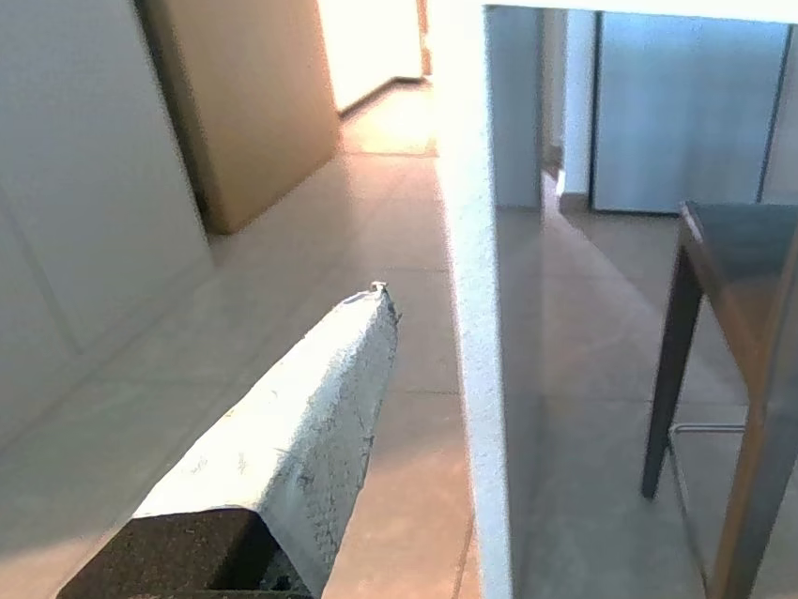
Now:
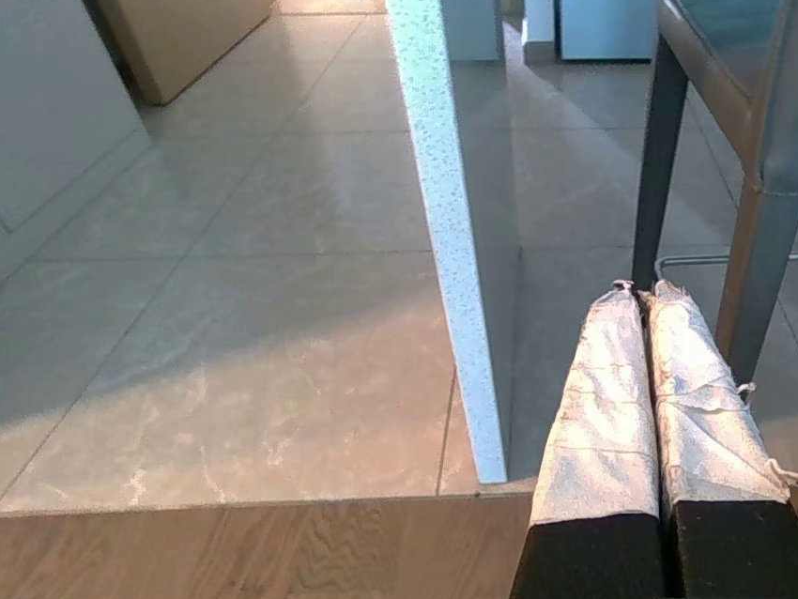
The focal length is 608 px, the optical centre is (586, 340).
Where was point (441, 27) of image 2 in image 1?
[494, 267]
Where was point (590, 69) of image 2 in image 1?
[618, 218]
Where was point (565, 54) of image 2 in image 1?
[596, 205]
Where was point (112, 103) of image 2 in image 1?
[187, 237]
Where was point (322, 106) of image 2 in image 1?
[371, 243]
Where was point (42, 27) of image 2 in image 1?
[144, 177]
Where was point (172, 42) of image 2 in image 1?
[246, 181]
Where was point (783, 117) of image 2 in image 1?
[782, 373]
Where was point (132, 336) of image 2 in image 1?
[171, 462]
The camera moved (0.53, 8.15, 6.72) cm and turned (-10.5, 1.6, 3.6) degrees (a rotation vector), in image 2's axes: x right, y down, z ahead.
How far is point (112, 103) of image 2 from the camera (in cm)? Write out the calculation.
Same point in image 1: (187, 237)
Lens distortion: too large to triangulate
Estimated depth: about 152.2 cm
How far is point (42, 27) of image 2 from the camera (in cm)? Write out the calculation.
Same point in image 1: (144, 177)
Lens distortion: small
With the camera's turn undone = (144, 177) rotated by (10.5, -1.6, -3.6) degrees = (73, 77)
Shift in y = 77 - 27 = 50 px
Pixels from centre = 77 - 340 = -263 px
Depth = (focal length * move down - pixels from centre * move ahead) / shift = (608 * 8.15 - (-263) * 6.72) / 50 = (4955.2 - (-1767.36)) / 50 = 6722.56 / 50 = 134.5 cm
